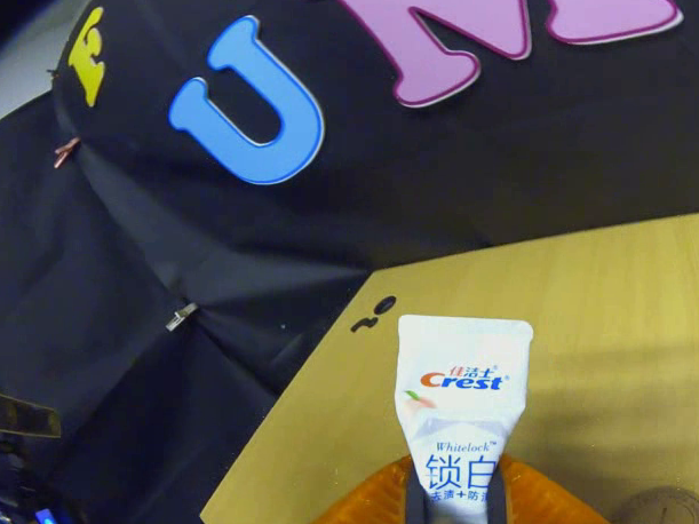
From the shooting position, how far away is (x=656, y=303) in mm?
306

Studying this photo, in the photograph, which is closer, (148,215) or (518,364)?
(518,364)

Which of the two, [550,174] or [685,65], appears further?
[550,174]

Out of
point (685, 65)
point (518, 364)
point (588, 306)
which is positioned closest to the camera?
point (518, 364)

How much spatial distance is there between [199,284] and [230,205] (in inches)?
12.05

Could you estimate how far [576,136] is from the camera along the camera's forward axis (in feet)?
1.257

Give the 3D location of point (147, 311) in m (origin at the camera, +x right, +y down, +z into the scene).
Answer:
(-0.596, 0.139, 0.940)

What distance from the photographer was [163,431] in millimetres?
842

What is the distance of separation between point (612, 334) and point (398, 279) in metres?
0.513

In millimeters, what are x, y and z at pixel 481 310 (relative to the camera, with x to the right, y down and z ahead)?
(198, 83, 525)

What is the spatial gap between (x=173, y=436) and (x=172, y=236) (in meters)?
0.632

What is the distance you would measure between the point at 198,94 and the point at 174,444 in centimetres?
97.0

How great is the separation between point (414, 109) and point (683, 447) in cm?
53.6

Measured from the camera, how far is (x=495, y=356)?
0.386 ft

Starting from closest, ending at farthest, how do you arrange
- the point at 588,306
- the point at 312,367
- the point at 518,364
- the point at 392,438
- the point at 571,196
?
the point at 518,364, the point at 588,306, the point at 392,438, the point at 571,196, the point at 312,367

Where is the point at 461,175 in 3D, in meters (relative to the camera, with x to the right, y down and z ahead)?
(0.166, -0.154, 0.533)

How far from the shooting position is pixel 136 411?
0.818 metres

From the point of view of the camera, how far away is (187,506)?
30.27 inches

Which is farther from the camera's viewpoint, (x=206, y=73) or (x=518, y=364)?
(x=206, y=73)

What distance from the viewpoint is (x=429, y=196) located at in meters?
0.601

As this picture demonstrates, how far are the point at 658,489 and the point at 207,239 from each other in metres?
1.094

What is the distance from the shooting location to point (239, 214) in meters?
0.881

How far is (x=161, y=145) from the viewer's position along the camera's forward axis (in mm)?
747
